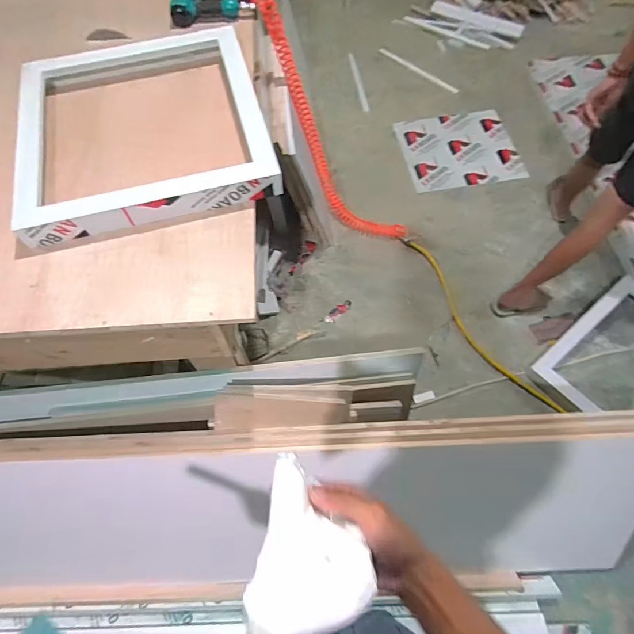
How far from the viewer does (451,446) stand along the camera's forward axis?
1.049 metres

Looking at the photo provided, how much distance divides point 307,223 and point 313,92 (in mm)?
1083

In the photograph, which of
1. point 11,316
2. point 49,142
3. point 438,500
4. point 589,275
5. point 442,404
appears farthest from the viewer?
point 589,275

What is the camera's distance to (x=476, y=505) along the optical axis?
1092 mm

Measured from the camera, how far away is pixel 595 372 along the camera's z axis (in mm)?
1580

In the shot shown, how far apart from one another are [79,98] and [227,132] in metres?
0.405

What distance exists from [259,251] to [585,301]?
1.333 m

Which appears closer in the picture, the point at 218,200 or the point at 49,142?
the point at 218,200

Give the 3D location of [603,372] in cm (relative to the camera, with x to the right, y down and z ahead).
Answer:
(109.2, 21.5, 156.7)

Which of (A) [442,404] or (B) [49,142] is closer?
(B) [49,142]

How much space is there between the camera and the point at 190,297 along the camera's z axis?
77.7 cm

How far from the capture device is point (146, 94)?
3.420ft

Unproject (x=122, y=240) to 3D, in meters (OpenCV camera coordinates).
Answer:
(-0.414, -0.162, 0.821)

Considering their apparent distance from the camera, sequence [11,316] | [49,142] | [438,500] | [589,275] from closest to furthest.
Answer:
[11,316], [49,142], [438,500], [589,275]

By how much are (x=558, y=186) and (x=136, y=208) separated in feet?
6.013

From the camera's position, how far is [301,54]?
2.265 meters

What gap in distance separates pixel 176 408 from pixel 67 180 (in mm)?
618

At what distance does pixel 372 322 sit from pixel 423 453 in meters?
0.708

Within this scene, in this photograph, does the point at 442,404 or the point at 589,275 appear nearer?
the point at 442,404

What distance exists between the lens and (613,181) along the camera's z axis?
1.377 metres

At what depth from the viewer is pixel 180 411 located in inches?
41.20

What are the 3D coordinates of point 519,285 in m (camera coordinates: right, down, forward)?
(0.807, -0.126, 1.636)

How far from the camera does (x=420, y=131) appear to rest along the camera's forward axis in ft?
6.791
